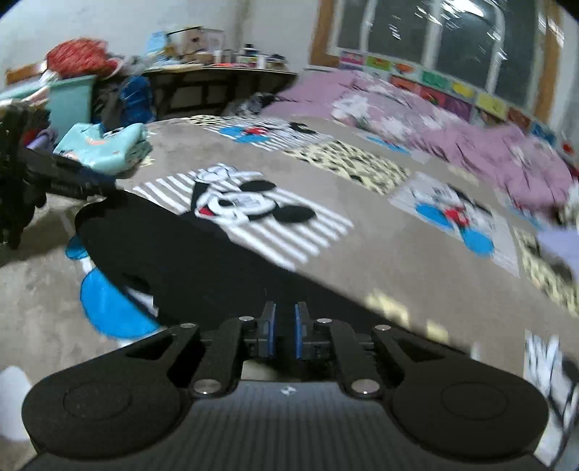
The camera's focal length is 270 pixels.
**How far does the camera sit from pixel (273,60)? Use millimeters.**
1477

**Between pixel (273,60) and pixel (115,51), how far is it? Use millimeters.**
1023

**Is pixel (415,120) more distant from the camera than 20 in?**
Yes.

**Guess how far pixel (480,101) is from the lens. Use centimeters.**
98.3

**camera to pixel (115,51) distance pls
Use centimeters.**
102.1

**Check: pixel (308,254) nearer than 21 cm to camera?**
No.

